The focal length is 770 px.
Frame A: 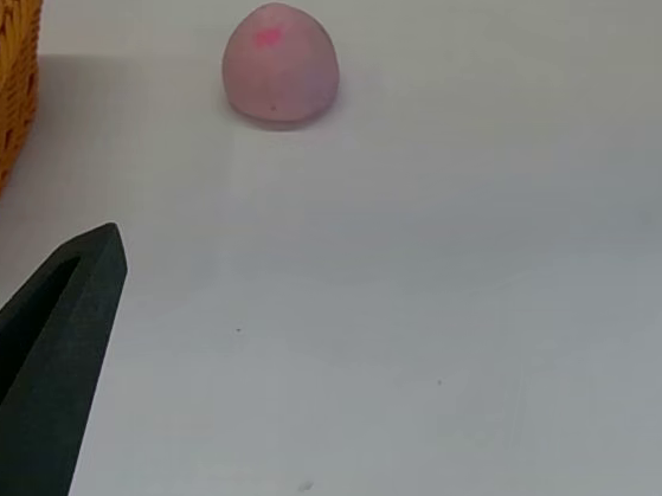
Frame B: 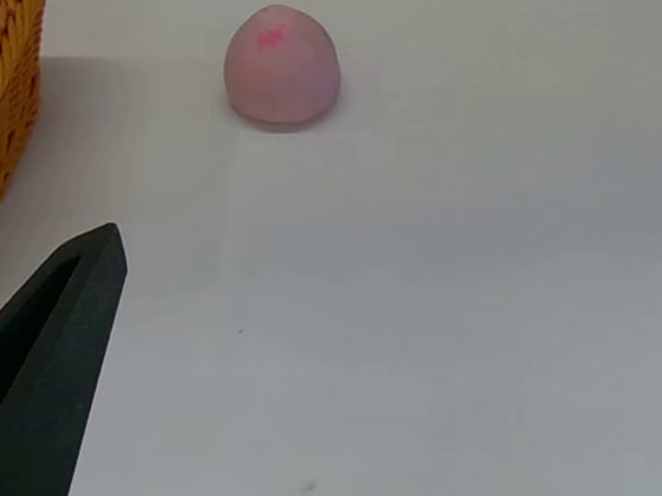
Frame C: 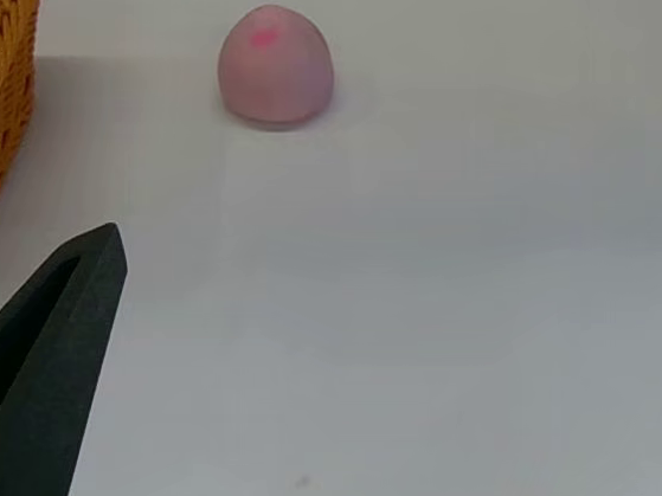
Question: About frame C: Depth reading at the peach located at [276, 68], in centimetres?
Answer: roughly 38.3 cm

